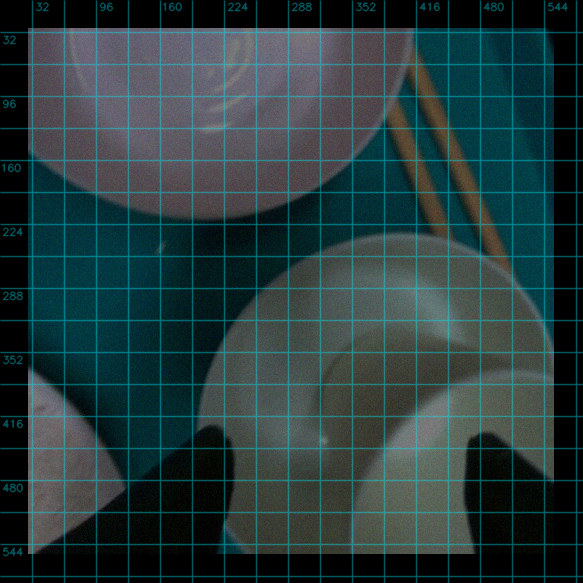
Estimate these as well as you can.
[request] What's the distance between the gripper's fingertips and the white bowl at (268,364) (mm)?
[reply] I estimate 91 millimetres.
